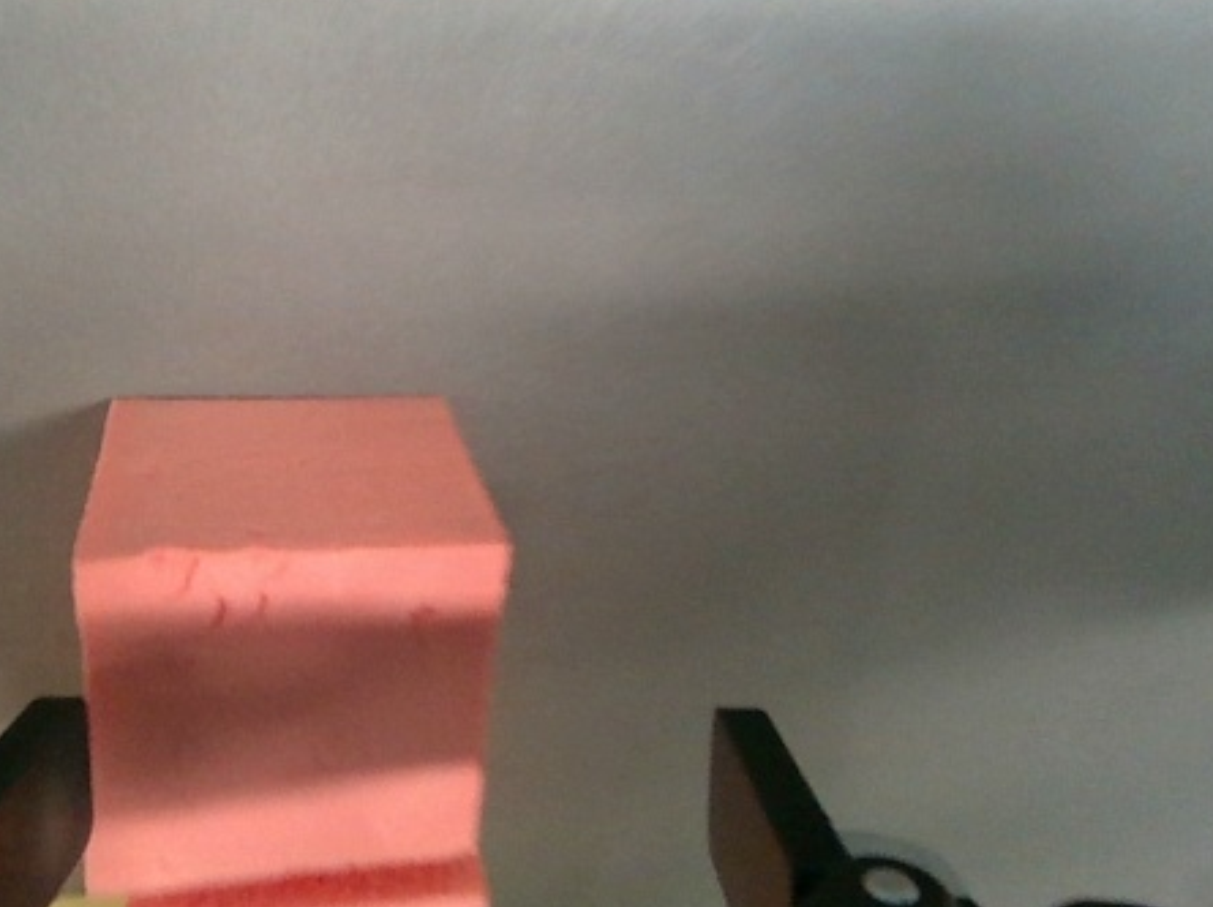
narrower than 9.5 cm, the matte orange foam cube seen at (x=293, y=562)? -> Yep
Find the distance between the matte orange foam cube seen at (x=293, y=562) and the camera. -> Somewhere near 5.4 in.
